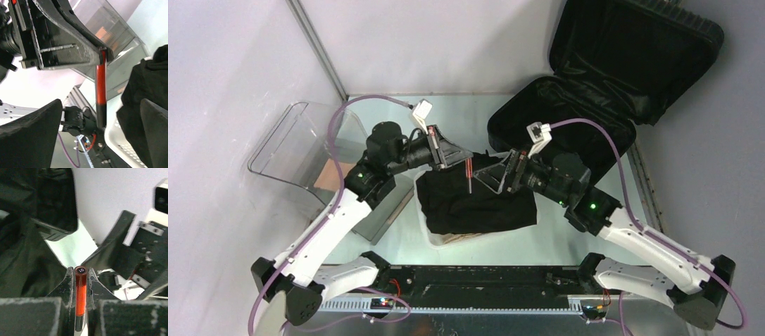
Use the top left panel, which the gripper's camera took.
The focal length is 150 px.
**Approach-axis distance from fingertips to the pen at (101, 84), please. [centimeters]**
Still 2.7cm.

